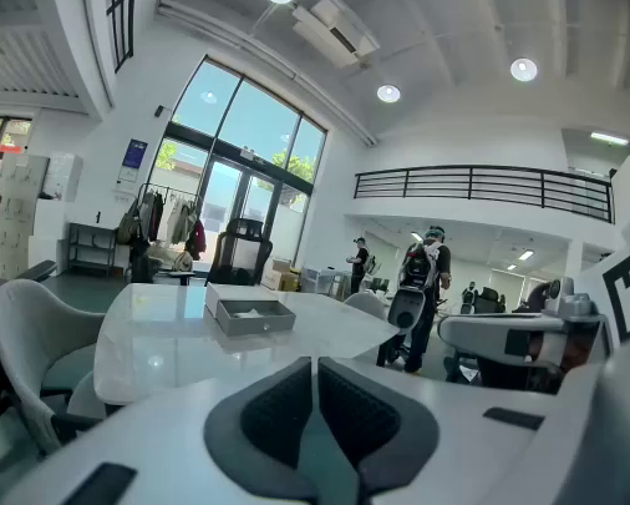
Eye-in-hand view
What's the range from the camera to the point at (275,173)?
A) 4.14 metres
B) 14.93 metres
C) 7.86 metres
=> A
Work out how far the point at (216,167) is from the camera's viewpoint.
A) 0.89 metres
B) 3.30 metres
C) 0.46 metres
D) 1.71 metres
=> B
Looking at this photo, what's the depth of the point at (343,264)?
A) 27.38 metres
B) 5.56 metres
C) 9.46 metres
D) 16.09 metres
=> B
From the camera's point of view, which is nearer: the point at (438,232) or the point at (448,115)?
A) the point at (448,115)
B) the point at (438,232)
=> B
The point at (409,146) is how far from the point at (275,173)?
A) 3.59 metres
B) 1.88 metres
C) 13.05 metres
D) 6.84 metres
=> A
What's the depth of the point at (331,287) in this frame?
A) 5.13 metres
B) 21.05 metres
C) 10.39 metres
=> A
